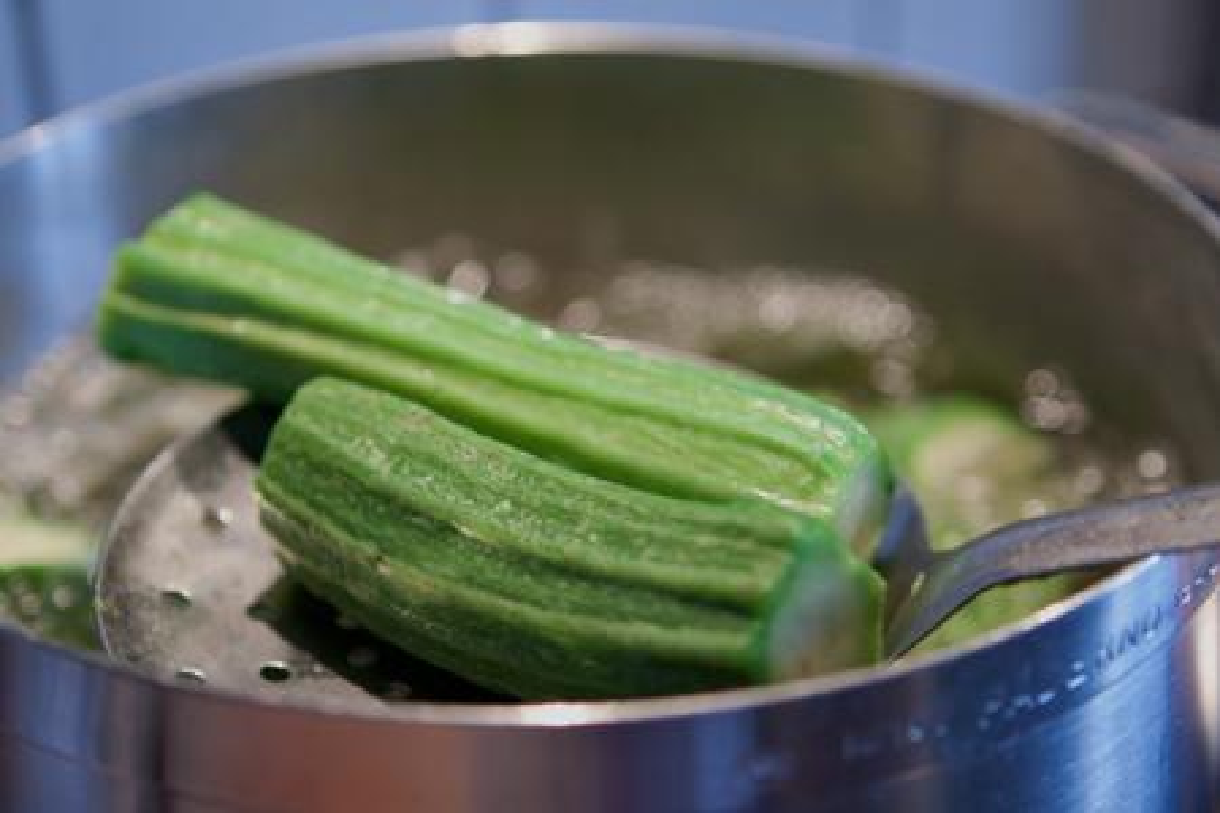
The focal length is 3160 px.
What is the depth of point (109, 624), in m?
0.495
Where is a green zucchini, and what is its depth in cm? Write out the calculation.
Location: (478, 369)
Opposite edges: (120, 266), (885, 483)
Span in the image = sqrt((885 - 120)^2 + (483 - 266)^2) = 795 px
Real span: about 13.0 cm
Depth = focal length * real span / span in the image = 3160 * 13.0 / 795 = 51.7 cm
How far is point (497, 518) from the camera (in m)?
0.467
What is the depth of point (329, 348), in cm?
52.7
